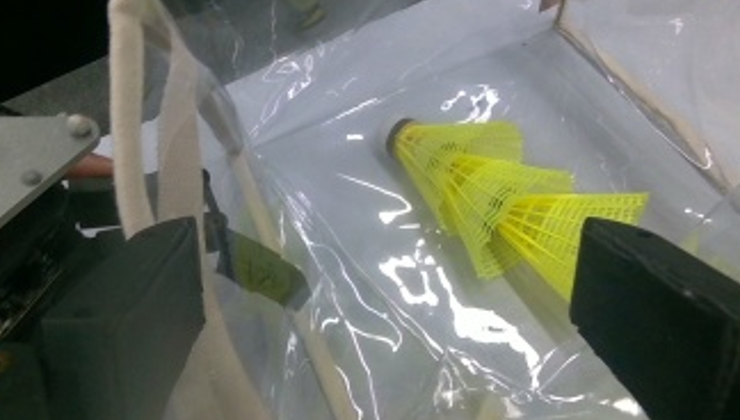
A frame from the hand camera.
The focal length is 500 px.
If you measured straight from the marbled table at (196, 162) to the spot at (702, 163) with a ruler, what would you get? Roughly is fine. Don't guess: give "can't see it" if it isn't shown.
can't see it
Locate any yellow shuttlecocks and estimate the distance from the camera (cm). Don't guess: give "can't see it" if it isn't shown.
(499, 197), 25 cm
What depth would a depth sensor at the camera report for the spot at (702, 208)? Roughly is fine.
About 28 cm.
